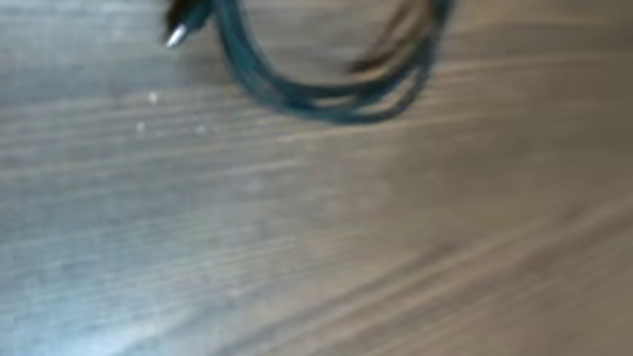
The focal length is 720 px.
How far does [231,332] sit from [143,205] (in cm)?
6.4

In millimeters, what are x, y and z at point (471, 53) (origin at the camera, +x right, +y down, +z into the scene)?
(62, -49, 281)

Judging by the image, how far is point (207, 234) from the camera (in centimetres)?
25.6

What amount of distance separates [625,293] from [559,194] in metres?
0.09

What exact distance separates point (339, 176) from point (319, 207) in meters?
0.01

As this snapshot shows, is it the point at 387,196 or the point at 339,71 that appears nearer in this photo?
the point at 339,71

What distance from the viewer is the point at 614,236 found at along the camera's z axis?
0.35 metres

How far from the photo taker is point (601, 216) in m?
0.34

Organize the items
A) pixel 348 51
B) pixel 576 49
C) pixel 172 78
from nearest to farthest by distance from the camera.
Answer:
pixel 172 78
pixel 348 51
pixel 576 49

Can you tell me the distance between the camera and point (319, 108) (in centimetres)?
25.9

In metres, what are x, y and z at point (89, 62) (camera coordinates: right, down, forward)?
(-0.068, -0.035, 0.221)

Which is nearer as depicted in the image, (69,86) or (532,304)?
(69,86)

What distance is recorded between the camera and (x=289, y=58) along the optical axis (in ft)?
0.82

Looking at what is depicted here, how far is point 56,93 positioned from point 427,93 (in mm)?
134

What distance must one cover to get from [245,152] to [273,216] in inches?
1.10

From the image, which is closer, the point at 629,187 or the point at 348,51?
the point at 348,51

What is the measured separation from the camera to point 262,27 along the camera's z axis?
241mm

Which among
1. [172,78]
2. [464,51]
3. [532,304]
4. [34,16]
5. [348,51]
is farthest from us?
[532,304]

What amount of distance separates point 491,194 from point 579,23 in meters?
0.08

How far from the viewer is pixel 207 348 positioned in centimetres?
27.1

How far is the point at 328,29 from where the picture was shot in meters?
0.25

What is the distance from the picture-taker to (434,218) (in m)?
0.30

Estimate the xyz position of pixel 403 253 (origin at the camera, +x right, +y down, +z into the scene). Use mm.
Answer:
(37, 32, 298)
